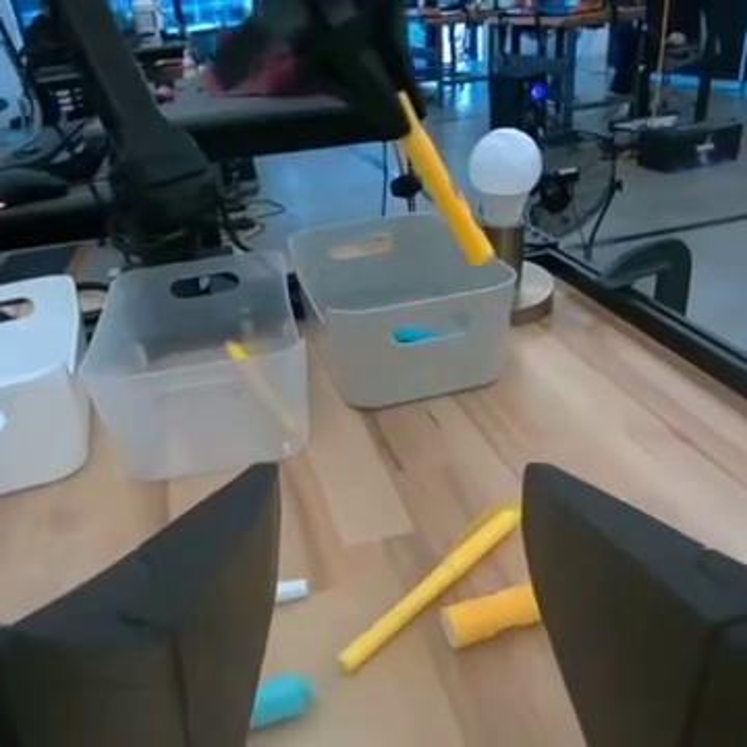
gripper to the yellow marker seen at (488, 532) move?? left right up down fwd back
Options: right: 6.6 centimeters, up: 14.6 centimeters, forward: 21.0 centimeters | left: 6.6 centimeters, down: 14.6 centimeters, forward: 21.0 centimeters | left: 6.6 centimeters, up: 14.6 centimeters, forward: 21.0 centimeters | right: 6.6 centimeters, down: 14.6 centimeters, forward: 21.0 centimeters
right: 6.6 centimeters, down: 14.6 centimeters, forward: 21.0 centimeters
